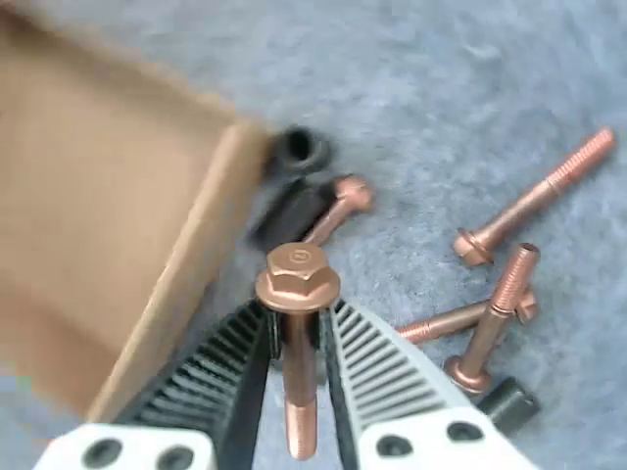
Prompt: What distance is the point at (235, 168) from the camera at? (Unit: millimeters)
Response: 164 millimetres.

Prompt: Depth order question: does the point at (622, 66) come after the copper bolt seen at (298, 277) going away from the camera? True or false?
Response: True.

Prompt: How much farther than the point at (455, 405) is the point at (378, 122) from the camera? (Unit: millimeters)
Response: 110 millimetres.

Prompt: Verify: the point at (236, 342) has smaller depth from the camera than the point at (165, 213). True or false?
Response: True.

Prompt: Give the 3D distance separating the copper bolt seen at (298, 277) and the point at (378, 122). (Unit: millimeters)
Response: 106 millimetres.

Prompt: Kindly provide the distance between the point at (455, 405) and the point at (165, 213). (Unit: millimeters)
Response: 175 millimetres.

Prompt: From the camera, how far is the point at (202, 176)? (Unit: millimeters)
Response: 211 millimetres.

Prompt: Measure the straight-line distance from the point at (236, 342) to the point at (235, 168). (Unit: millimeters)
Response: 77 millimetres.

